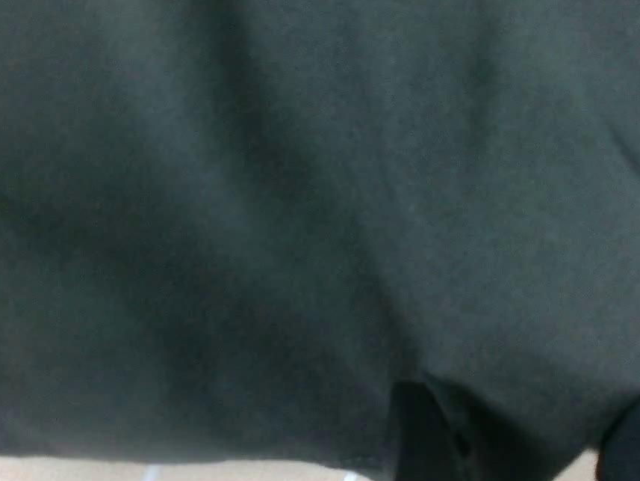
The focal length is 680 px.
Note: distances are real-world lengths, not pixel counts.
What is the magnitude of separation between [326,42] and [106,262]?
6.5 centimetres

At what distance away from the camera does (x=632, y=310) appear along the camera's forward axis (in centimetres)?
13.1

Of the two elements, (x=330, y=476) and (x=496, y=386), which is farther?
(x=330, y=476)

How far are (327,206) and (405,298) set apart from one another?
25mm

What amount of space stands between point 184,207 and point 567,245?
0.076m

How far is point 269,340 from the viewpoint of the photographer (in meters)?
0.147

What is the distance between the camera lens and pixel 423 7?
0.138 meters

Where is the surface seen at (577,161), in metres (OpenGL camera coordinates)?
(0.050, 0.015, -0.137)

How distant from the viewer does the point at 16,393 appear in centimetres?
14.3

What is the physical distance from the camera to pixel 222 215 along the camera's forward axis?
141 millimetres

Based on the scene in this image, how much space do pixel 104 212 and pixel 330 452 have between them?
0.073 m

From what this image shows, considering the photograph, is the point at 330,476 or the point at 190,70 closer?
the point at 190,70

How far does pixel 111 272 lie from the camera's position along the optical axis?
0.470 feet

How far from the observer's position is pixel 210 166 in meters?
0.138

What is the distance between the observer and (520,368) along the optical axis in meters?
0.131

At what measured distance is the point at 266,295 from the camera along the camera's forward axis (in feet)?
0.476

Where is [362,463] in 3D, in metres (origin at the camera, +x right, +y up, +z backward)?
(0.010, -0.052, -0.157)

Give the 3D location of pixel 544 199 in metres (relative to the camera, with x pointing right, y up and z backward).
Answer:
(0.043, 0.008, -0.135)

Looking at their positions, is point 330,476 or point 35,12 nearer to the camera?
point 35,12

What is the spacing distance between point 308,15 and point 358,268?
2.06 inches
